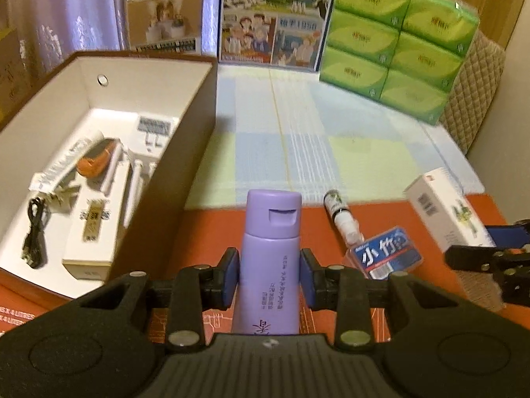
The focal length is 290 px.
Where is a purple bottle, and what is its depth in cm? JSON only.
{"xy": [269, 248], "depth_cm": 13.5}
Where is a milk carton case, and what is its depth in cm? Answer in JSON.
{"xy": [278, 9], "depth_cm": 50.3}
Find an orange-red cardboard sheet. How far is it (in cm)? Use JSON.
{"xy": [207, 232], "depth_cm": 32.5}
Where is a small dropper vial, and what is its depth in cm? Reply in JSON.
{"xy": [336, 209], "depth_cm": 33.2}
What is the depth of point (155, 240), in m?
0.24
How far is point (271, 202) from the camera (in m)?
0.14
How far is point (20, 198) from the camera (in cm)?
29.1
